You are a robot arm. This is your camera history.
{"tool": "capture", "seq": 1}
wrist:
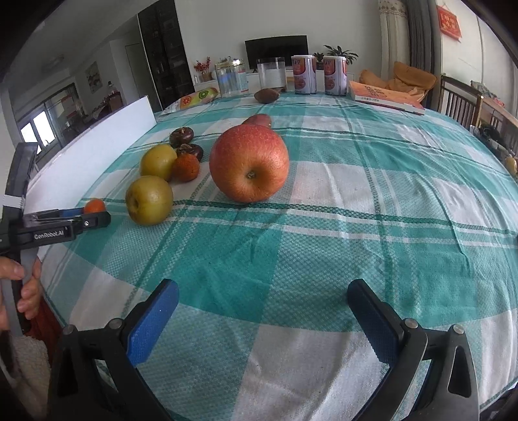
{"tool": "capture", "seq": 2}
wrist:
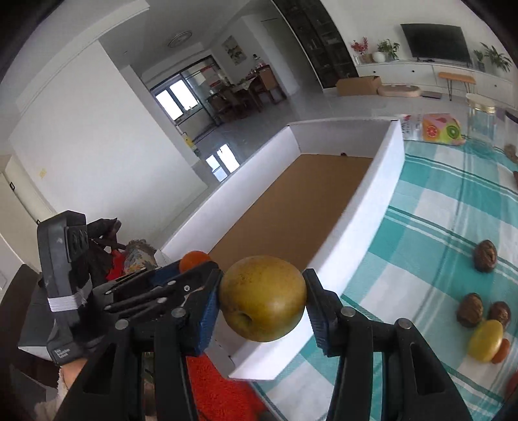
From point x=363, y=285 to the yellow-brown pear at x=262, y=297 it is 21.7cm.
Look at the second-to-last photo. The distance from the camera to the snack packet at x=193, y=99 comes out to 51.0cm.
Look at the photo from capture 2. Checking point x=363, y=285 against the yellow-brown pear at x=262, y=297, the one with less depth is the yellow-brown pear at x=262, y=297.
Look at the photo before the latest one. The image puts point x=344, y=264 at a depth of 12.2cm.
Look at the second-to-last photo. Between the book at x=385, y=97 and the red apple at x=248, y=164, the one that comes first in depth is the red apple.
